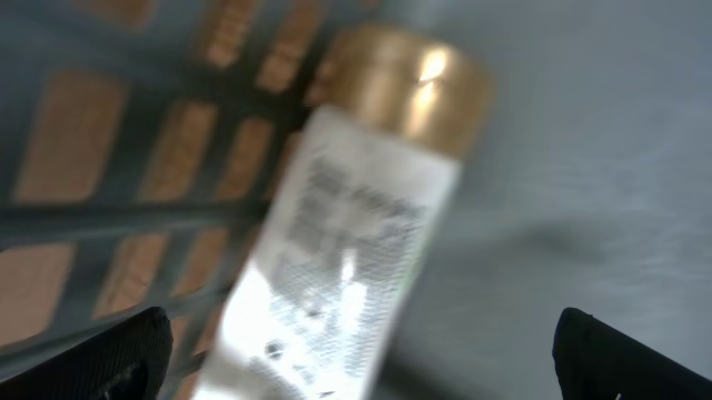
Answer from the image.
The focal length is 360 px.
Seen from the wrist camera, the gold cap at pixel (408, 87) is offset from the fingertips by 0.016 m right.
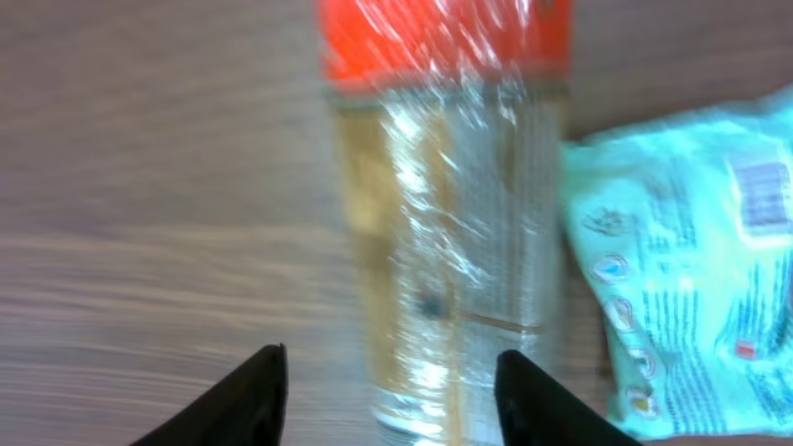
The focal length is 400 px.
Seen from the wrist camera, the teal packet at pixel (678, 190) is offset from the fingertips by 0.095 m right.
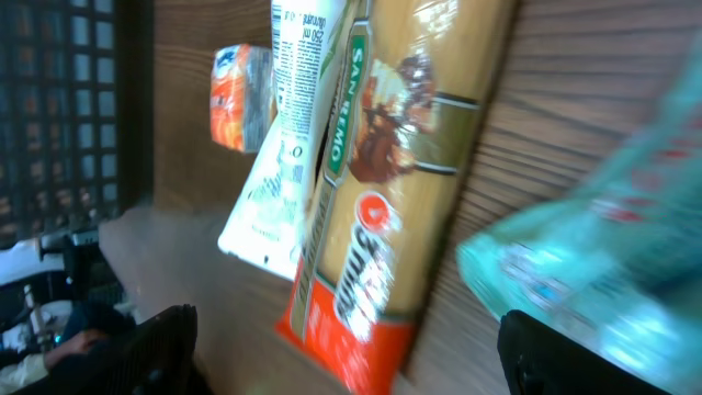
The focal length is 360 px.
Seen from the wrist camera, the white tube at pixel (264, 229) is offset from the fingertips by 0.056 m left.
